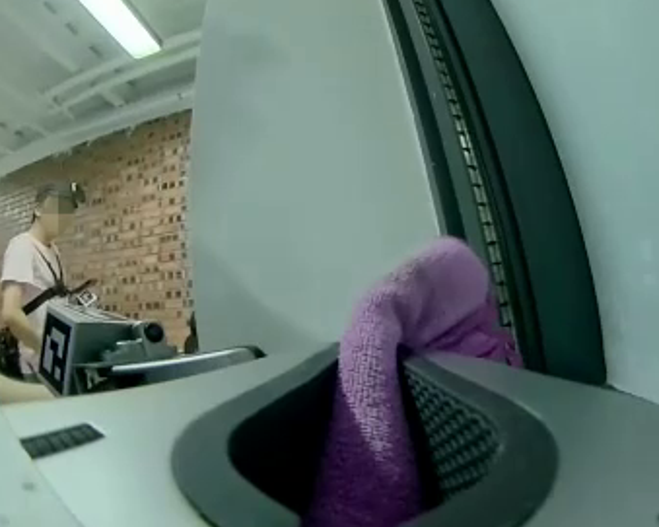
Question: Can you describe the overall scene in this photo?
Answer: A purple cloth is draped through a dark-rimmed opening in a pale grey surface, with a large grey panel rising behind it. On the left, a person in a light T-shirt stands by a device with a black-and-white square marker on it. Behind them are a brick wall and a white ceiling with a bright light.

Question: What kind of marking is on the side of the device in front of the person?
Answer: It has a blocky black-and-white square pattern, like a fiducial marker.

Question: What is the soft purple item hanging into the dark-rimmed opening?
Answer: It is a purple cloth that looks like a towel.

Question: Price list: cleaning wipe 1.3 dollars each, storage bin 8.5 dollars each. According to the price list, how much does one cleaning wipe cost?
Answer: 1.3 dollars

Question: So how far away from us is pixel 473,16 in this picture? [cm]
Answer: 19.0 centimeters

